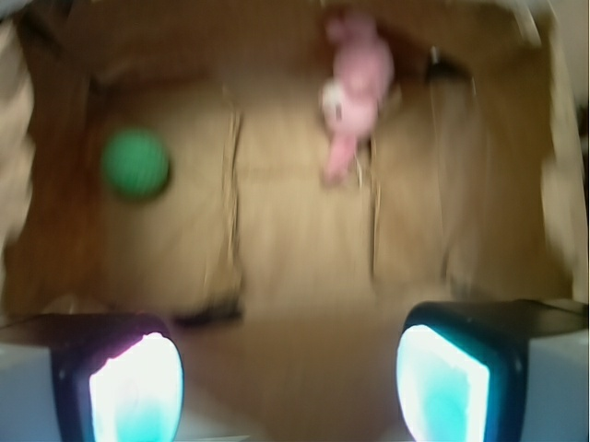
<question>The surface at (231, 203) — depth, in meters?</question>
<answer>About 0.21 meters.</answer>
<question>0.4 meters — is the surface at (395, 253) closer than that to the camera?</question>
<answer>Yes.</answer>
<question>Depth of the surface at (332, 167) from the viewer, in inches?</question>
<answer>About 8 inches.</answer>
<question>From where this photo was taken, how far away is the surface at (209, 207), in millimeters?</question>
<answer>About 208 millimeters.</answer>
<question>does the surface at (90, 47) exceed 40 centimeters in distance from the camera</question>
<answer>No.</answer>
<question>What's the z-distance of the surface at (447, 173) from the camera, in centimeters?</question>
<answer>About 22 centimeters.</answer>
